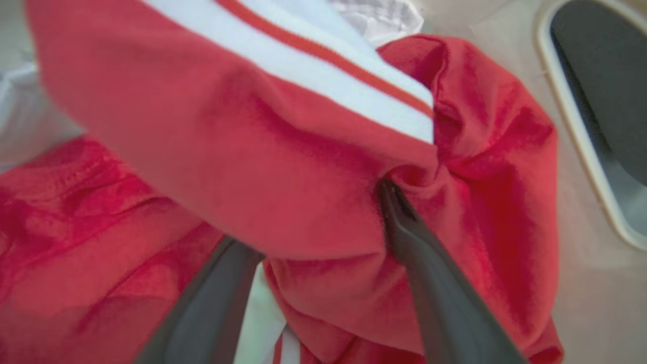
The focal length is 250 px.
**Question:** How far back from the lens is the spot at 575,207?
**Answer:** 98 mm

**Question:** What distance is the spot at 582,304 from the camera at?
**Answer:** 103 mm

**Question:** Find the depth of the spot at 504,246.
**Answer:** 97 mm

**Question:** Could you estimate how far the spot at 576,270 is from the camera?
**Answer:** 103 mm

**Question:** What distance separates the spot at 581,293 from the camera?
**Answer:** 103 mm

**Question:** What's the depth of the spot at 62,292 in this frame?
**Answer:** 101 mm

